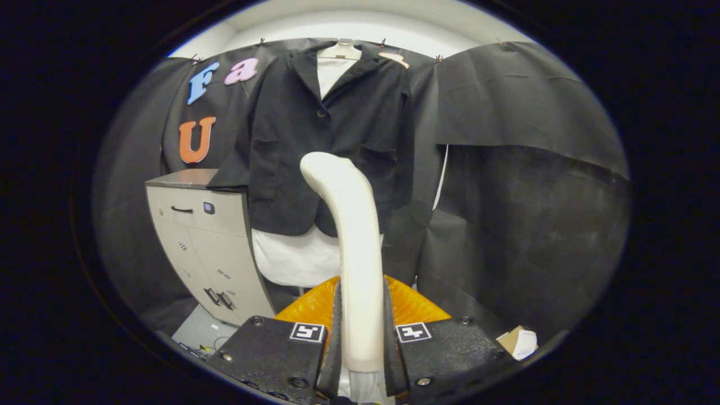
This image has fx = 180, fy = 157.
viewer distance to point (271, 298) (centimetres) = 55.9
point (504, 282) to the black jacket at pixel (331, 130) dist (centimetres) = 83.4
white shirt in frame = Y
